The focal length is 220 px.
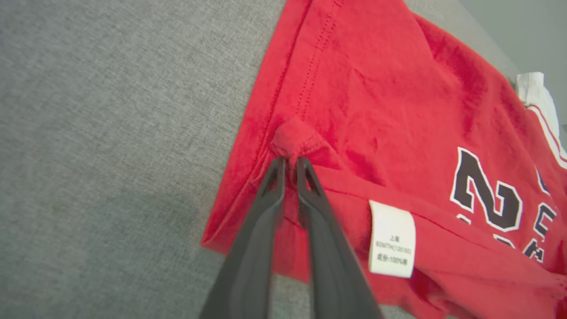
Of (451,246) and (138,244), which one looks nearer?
(138,244)

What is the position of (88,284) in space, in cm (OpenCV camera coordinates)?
(-7.9, 5.4, 8.3)

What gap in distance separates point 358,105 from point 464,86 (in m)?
0.103

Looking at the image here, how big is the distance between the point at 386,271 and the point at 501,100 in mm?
181

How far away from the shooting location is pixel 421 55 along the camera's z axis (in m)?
0.145

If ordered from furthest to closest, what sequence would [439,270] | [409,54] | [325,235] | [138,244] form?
1. [409,54]
2. [439,270]
3. [138,244]
4. [325,235]

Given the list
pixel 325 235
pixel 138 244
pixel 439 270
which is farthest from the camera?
pixel 439 270

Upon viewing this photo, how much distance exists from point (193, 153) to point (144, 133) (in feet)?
0.071

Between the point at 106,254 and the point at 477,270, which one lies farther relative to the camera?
the point at 477,270

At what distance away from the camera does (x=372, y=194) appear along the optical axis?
0.362 ft

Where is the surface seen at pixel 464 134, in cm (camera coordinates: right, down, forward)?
(13.7, -1.3, 16.2)

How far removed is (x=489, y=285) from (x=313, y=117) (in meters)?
0.153

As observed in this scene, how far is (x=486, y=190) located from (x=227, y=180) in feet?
0.642

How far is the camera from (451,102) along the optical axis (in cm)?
15.9

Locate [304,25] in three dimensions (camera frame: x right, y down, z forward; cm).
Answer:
(1.1, -7.1, 12.2)

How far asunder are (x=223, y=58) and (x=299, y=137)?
5.4 centimetres

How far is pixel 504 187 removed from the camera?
173 millimetres

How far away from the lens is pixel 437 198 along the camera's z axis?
142mm

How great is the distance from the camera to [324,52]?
4.90 inches

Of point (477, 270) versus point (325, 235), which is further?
point (477, 270)

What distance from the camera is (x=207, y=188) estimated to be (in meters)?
0.099

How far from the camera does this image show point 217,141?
0.102m

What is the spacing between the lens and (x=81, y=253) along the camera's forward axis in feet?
0.270
